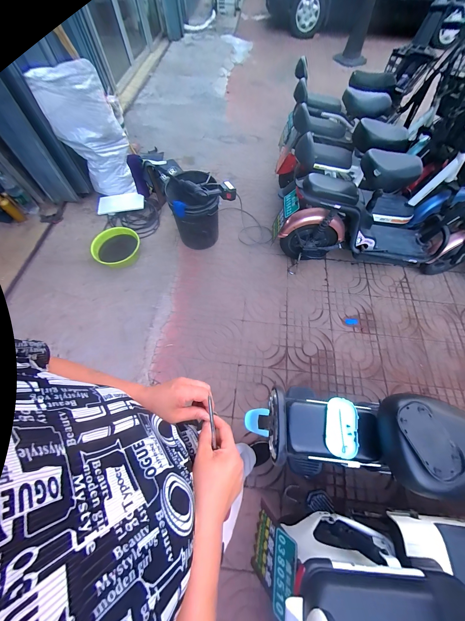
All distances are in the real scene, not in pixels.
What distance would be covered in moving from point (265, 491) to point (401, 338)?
1262mm

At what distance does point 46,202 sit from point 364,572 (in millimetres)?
2567

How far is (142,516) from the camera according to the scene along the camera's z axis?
0.22 metres

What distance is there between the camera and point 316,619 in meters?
0.40

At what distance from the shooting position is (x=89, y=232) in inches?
66.03

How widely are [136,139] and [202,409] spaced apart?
2.53 meters

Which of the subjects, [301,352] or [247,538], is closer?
[247,538]

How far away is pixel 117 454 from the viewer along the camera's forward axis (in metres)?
0.25

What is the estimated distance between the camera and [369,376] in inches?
53.25

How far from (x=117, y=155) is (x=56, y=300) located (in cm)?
105.5

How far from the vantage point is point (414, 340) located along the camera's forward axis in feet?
4.83

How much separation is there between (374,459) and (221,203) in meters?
1.91

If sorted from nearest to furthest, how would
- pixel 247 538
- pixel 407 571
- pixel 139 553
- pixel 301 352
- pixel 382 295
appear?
pixel 139 553 → pixel 407 571 → pixel 247 538 → pixel 301 352 → pixel 382 295

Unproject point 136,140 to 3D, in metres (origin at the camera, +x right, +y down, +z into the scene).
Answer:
(-0.879, -1.552, 2.008)

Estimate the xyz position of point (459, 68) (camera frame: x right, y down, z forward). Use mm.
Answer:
(1587, -1695, 1533)

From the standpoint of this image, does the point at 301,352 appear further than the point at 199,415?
Yes

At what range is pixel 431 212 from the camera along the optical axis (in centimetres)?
162.4

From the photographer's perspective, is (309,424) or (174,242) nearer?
(309,424)

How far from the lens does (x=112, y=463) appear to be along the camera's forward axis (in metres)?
0.24

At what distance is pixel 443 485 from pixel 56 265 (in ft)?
7.14

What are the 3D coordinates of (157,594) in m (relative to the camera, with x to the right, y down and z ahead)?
(-0.064, 0.242, 0.187)

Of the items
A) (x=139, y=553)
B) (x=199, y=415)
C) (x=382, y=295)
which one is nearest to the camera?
(x=139, y=553)

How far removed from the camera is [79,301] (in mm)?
1460
